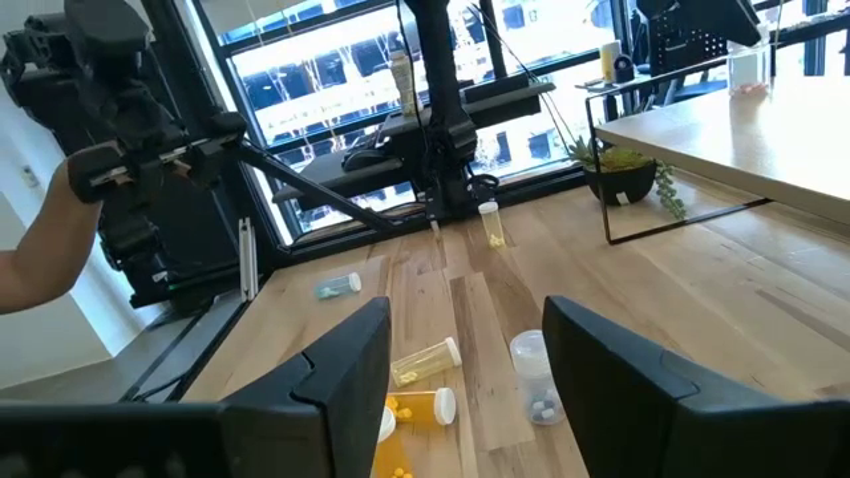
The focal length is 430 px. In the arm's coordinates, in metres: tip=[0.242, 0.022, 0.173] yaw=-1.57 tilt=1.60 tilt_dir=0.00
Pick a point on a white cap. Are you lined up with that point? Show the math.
White cap: pixel (444, 397)
Going straight down, the gripper lands: below the picture
Gap right in the picture ≈ -0.048 m
Gap up in the picture ≈ 0.173 m
Picture right, in the arm's axes = (cos(yaw), sin(yaw)) = (cos(-1.57), sin(-1.57)) = (0.001, -1.000)
Picture up, in the arm's axes = (-sin(yaw), cos(yaw)) = (1.000, 0.001)
Move = gap right · picture right + gap up · picture up = -0.048 · (0.001, -1.000) + 0.173 · (1.000, 0.001) = (0.173, 0.048) m
Target = tip + move = (0.242, 0.022) + (0.173, 0.048) = (0.415, 0.070) m
Length of the move = √(0.173² + 0.048²) = 0.180 m
Lined up (within 0.02 m)? 0.180 ≥ 0.02, so no
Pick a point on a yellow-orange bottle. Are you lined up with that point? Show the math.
Yellow-orange bottle: pixel (420, 406)
Going straight down, the gripper lands: below the picture
Gap right in the picture ≈ -0.069 m
Gap up in the picture ≈ 0.177 m
Picture right, in the arm's axes = (cos(yaw), sin(yaw)) = (cos(-1.57), sin(-1.57)) = (0.001, -1.000)
Picture up, in the arm's axes = (-sin(yaw), cos(yaw)) = (1.000, 0.001)
Move = gap right · picture right + gap up · picture up = -0.069 · (0.001, -1.000) + 0.177 · (1.000, 0.001) = (0.177, 0.069) m
Target = tip + move = (0.242, 0.022) + (0.177, 0.069) = (0.419, 0.091) m
Length of the move = √(0.177² + 0.069²) = 0.190 m
Lined up (within 0.02 m)? 0.190 ≥ 0.02, so no
